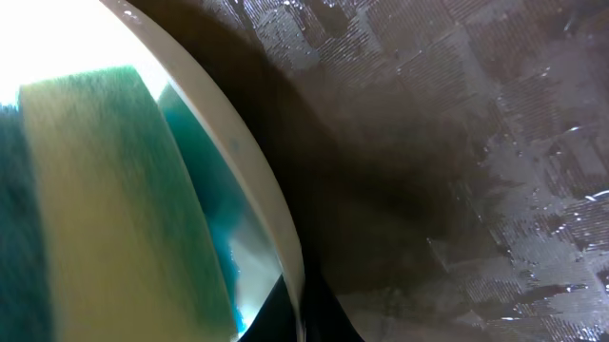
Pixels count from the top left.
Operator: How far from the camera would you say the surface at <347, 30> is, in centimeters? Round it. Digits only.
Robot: 6
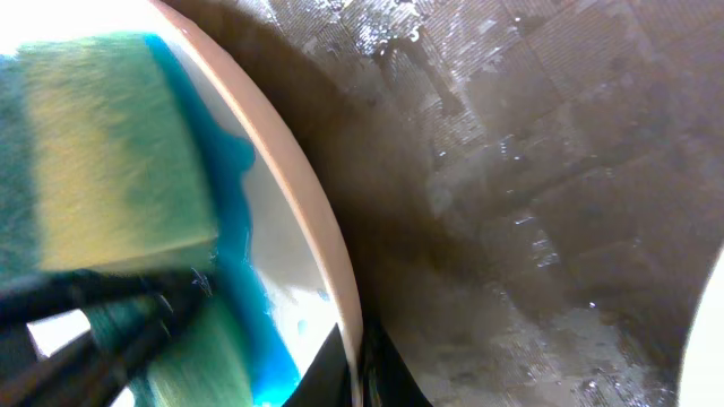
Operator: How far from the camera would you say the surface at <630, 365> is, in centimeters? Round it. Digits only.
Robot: 7
